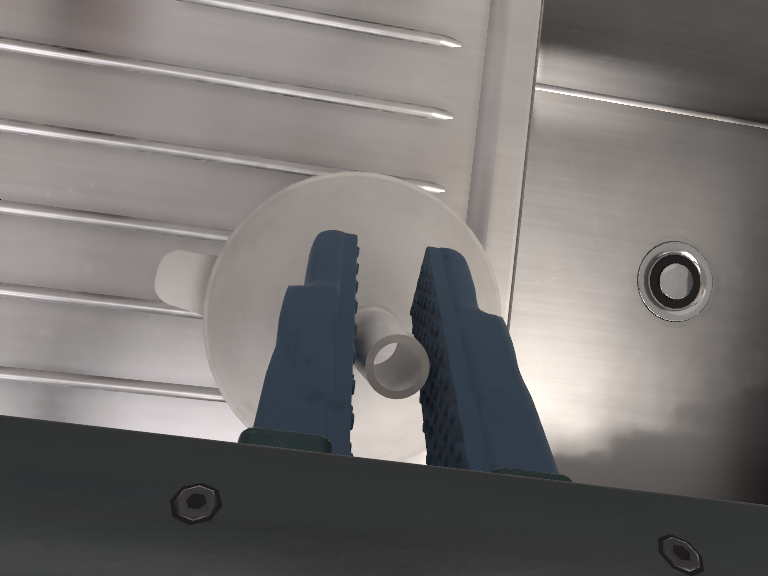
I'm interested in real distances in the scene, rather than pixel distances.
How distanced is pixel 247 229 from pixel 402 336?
0.408 feet

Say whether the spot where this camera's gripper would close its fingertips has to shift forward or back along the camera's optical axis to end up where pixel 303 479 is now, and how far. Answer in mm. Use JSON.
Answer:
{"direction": "back", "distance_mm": 91}

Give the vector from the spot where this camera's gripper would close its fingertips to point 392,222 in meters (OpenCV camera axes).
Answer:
(0.003, -0.018, 0.048)

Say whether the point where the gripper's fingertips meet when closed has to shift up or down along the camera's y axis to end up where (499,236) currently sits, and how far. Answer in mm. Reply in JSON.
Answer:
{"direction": "up", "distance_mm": 27}

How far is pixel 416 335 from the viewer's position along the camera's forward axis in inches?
5.52

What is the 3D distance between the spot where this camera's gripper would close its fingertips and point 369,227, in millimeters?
46

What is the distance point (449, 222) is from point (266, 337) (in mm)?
82

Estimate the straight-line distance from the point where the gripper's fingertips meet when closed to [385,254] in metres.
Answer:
0.032

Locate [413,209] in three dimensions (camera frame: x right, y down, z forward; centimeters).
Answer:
(1.1, -2.8, 21.4)

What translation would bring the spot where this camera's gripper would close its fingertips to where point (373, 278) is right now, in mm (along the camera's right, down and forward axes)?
(-3, 1, 20)

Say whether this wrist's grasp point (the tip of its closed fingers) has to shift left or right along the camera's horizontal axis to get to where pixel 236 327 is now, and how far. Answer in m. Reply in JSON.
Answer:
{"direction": "left", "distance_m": 0.051}

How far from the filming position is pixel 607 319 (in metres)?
0.655

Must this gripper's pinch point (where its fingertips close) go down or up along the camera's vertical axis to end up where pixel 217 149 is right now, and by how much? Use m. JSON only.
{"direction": "up", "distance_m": 0.076}

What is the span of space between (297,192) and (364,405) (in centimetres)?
8.5

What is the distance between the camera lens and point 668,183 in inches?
26.42

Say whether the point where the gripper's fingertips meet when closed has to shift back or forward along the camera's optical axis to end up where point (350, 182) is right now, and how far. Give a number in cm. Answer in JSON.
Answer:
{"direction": "forward", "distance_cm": 6.8}

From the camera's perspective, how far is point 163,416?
12.98 inches

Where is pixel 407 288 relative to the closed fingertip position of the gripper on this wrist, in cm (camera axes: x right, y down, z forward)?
(0.7, 0.4, 2.3)

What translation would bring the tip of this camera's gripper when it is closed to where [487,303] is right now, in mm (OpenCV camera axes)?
(39, 10, 70)

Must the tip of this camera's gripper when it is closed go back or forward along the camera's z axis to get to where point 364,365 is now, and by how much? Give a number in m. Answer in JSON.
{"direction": "back", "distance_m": 0.043}
